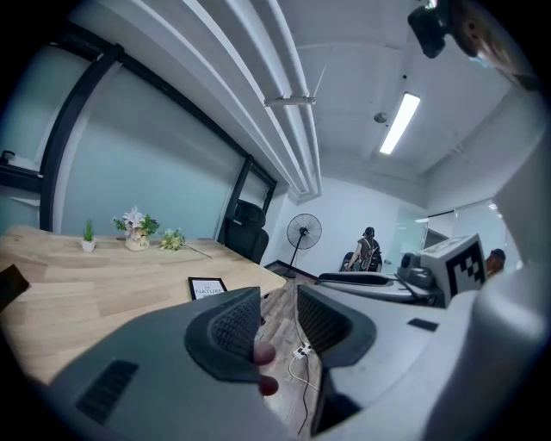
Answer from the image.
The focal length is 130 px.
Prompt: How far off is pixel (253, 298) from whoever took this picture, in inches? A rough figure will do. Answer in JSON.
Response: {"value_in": 4}

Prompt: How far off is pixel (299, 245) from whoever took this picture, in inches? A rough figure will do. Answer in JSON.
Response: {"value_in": 110}

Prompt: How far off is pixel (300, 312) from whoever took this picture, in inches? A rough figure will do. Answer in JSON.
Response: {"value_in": 4}

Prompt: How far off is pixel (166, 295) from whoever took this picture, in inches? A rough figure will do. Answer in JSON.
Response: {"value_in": 13}

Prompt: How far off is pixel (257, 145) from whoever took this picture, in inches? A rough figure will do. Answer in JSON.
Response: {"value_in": 49}

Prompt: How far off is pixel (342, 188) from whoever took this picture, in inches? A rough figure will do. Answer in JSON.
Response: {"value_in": 112}

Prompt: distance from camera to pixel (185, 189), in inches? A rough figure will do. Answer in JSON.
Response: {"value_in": 41}

